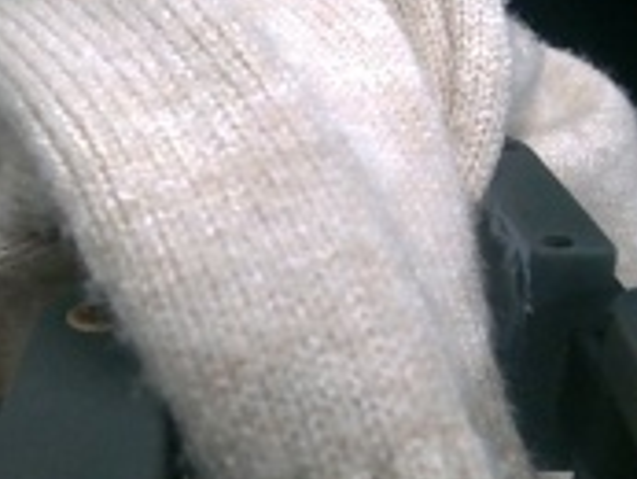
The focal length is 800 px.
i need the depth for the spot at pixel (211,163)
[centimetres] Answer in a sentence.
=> Looking through the camera, the spot at pixel (211,163) is about 7.4 centimetres away.
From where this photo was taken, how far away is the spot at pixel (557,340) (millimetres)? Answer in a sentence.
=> From where the picture was taken, the spot at pixel (557,340) is about 88 millimetres away.
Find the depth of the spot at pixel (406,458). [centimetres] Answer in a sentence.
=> Measured from the camera, the spot at pixel (406,458) is 7.0 centimetres away.
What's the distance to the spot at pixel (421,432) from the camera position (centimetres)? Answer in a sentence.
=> The camera sees the spot at pixel (421,432) at a depth of 7.0 centimetres.
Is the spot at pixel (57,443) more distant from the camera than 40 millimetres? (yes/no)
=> Yes
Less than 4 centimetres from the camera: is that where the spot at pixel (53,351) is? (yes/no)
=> No
